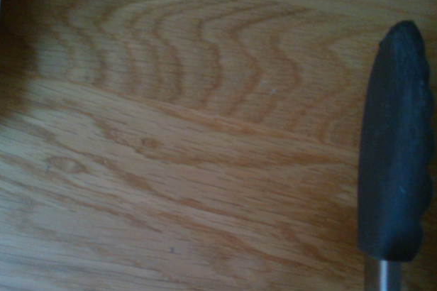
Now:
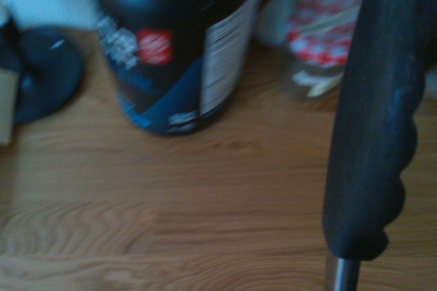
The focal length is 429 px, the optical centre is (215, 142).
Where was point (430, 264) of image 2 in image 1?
out of view
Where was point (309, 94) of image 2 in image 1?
out of view
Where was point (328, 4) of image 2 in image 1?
out of view
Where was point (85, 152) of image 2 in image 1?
out of view
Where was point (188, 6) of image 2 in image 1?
out of view
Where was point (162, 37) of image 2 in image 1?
out of view
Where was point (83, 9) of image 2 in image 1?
out of view
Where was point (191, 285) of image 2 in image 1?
out of view
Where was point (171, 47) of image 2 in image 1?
out of view
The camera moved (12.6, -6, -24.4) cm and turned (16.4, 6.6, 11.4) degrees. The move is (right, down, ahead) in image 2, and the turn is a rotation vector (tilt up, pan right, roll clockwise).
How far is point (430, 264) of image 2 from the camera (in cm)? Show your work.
Same point in image 1: out of view, so can't triangulate
Depth ≈ 41.8 cm
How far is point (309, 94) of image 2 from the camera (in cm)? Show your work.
Same point in image 1: out of view, so can't triangulate
Depth ≈ 45.9 cm
